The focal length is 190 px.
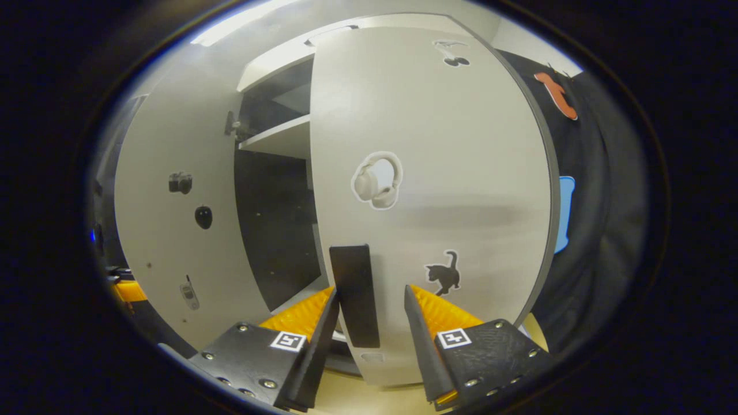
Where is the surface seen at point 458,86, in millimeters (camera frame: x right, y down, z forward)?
(92, -149, 133)

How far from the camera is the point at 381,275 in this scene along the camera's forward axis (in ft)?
0.597

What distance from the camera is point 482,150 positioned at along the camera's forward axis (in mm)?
140

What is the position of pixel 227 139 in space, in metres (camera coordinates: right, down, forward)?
(-0.277, -0.161, 0.251)

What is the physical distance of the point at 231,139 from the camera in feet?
0.858

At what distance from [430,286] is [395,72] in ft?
0.870

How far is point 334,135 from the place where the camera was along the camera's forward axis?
0.178 meters

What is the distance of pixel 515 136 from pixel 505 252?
133mm

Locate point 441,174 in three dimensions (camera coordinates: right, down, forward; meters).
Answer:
(0.064, -0.038, 0.154)

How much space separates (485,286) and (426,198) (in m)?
0.126

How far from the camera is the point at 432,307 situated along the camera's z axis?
106 millimetres

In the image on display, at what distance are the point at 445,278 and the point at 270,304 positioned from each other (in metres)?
0.404

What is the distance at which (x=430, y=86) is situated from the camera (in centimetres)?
14.1

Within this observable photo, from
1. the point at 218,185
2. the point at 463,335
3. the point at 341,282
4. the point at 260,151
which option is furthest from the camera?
the point at 260,151

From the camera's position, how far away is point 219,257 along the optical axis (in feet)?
0.781

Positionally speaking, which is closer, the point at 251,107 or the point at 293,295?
the point at 251,107

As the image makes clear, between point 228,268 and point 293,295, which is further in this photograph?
point 293,295

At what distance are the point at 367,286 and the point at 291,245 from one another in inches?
15.24

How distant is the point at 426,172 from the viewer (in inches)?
6.20

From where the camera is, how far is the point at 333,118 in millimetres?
176

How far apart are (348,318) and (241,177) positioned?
1.165 feet

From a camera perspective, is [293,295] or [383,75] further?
[293,295]

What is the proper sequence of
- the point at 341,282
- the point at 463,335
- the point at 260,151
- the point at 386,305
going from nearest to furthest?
the point at 463,335 < the point at 341,282 < the point at 386,305 < the point at 260,151
